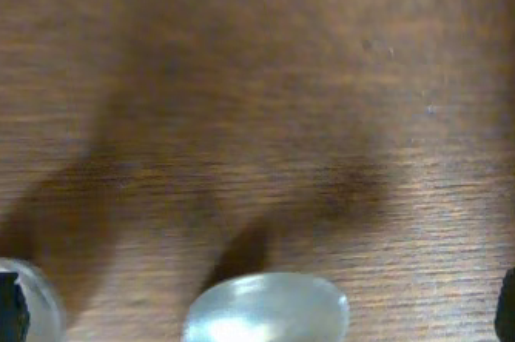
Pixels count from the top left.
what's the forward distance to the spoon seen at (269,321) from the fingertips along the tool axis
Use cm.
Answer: 0.6 centimetres.
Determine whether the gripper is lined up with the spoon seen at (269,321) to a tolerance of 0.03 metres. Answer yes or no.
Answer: Yes.
